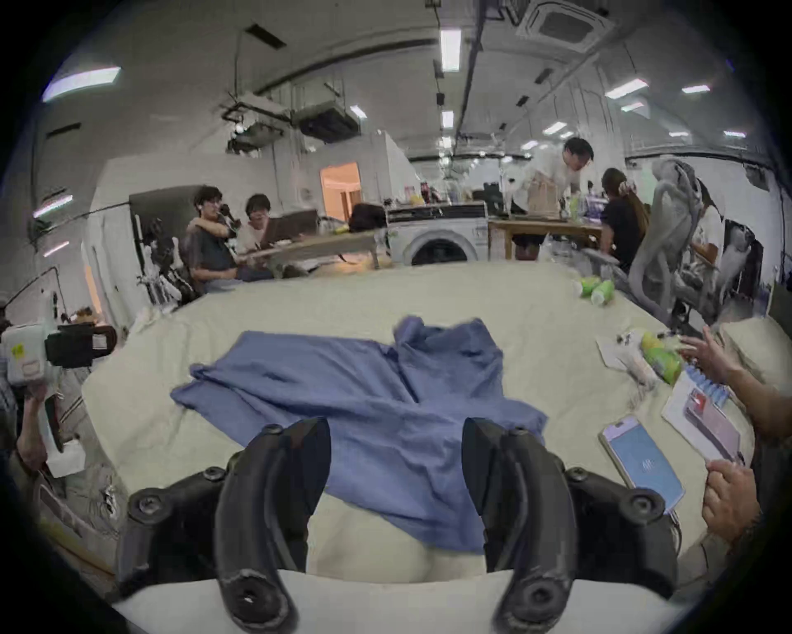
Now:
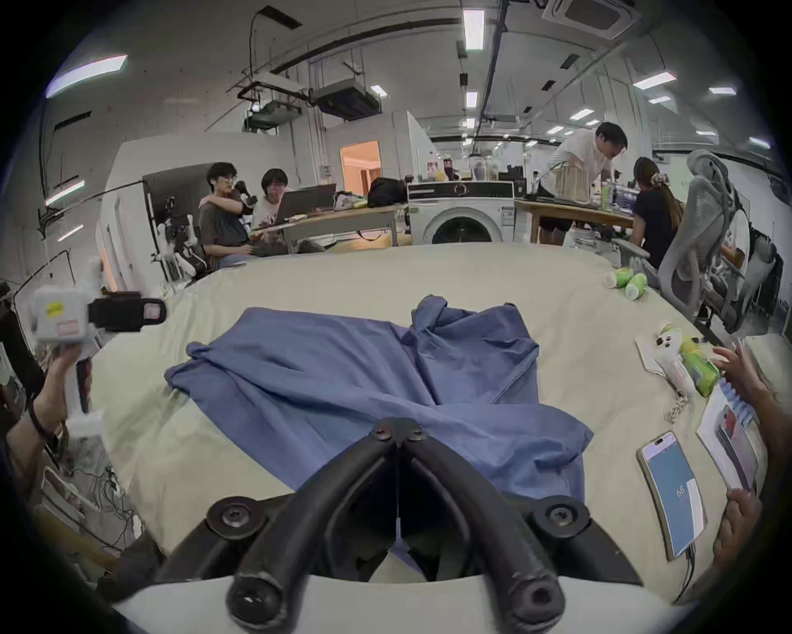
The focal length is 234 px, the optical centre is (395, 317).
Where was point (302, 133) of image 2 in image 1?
[284, 155]
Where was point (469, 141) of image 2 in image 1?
[446, 161]
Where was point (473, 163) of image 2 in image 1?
[447, 187]
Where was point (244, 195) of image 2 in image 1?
[228, 218]
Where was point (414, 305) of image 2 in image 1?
[394, 324]
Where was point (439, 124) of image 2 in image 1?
[416, 144]
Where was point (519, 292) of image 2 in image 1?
[488, 307]
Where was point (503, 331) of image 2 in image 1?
[472, 343]
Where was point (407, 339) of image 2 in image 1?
[390, 354]
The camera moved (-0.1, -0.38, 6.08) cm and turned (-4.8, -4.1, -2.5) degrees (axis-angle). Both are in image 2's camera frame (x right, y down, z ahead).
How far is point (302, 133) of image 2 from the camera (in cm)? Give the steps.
In image 1: (284, 155)
Lens distortion: too large to triangulate
Depth by eye ≈ 452.5 cm
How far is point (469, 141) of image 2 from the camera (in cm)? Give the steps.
In image 1: (446, 161)
Lens distortion: too large to triangulate
Depth by eye ≈ 571.9 cm
